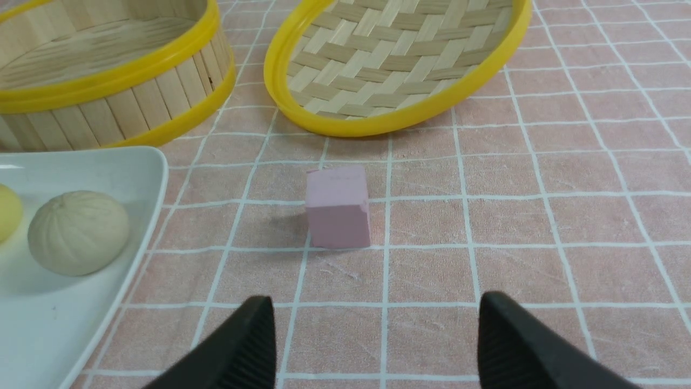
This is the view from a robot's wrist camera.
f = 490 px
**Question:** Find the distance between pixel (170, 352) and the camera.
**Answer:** about 25.2 cm

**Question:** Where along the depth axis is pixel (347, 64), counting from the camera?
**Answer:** about 42.4 cm

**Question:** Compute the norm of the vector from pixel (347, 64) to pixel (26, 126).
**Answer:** about 24.9 cm

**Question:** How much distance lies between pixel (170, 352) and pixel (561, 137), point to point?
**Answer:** about 28.4 cm

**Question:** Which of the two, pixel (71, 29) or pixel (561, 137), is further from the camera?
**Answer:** pixel (71, 29)

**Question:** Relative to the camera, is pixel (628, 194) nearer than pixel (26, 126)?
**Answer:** yep

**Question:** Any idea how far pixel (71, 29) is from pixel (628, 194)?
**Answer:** about 52.8 cm

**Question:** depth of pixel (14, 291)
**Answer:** about 28.9 cm

